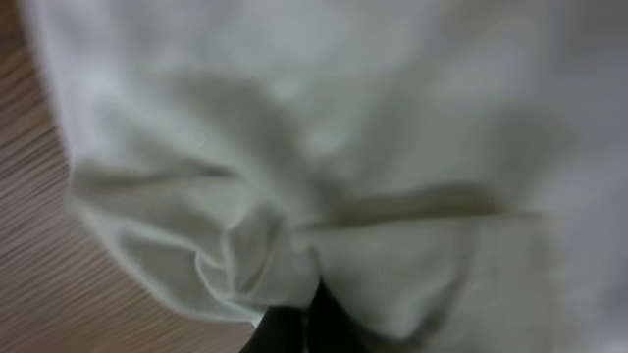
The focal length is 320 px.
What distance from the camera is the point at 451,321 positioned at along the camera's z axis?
102 millimetres

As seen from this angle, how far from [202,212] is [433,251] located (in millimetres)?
70

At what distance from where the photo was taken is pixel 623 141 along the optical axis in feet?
0.279

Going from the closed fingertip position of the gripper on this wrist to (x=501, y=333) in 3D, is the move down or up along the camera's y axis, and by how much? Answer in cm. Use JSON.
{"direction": "down", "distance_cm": 1.7}

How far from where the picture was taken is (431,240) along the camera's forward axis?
0.312 ft

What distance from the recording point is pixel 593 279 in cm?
9.8

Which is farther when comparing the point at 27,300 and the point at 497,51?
the point at 27,300

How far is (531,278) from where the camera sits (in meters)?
0.099

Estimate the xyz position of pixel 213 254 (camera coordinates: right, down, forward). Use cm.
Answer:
(-3.0, 2.4, 9.6)

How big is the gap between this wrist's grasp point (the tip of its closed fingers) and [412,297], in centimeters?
3.2

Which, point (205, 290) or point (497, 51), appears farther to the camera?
point (205, 290)

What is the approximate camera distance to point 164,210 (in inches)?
3.72

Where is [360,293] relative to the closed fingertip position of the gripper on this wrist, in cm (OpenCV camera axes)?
(1.5, 0.1, 0.2)

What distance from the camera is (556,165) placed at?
0.293ft

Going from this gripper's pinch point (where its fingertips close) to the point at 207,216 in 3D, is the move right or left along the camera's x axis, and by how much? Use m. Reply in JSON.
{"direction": "left", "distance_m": 0.030}

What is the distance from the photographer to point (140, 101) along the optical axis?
0.087 metres

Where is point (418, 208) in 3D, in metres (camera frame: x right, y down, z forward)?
(0.032, 0.010, 0.094)

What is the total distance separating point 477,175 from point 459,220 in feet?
0.047

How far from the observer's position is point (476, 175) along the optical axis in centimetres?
9.1

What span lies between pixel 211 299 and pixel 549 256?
0.347 ft

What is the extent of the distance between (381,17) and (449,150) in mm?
40

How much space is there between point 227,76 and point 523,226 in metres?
0.096

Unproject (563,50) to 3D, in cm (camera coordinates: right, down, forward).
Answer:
(6.4, -3.1, 7.9)

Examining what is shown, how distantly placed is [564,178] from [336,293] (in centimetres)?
7.4
